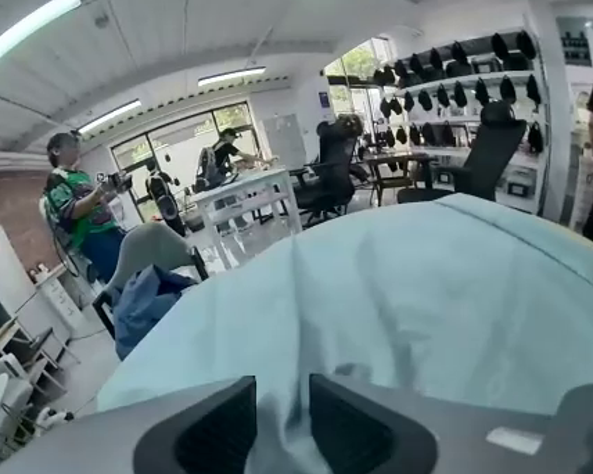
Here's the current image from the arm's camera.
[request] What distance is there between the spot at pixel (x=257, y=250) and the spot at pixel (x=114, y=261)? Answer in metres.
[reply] 1.455 m or so.
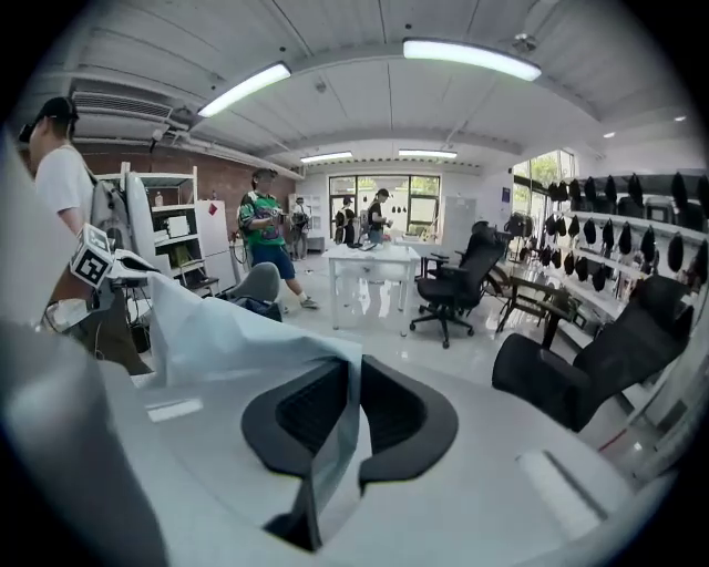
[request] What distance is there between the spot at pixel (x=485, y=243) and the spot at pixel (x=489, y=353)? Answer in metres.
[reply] 1.034 m or so.
